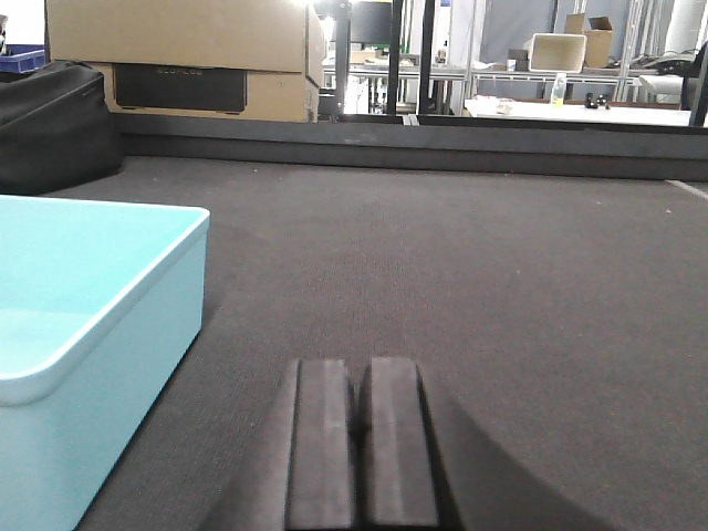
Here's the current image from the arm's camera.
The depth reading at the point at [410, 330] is 47.1 cm.
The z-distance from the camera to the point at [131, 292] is 30.1 cm.
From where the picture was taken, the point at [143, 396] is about 34.3 cm away.
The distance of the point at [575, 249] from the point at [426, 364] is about 34.8 cm.
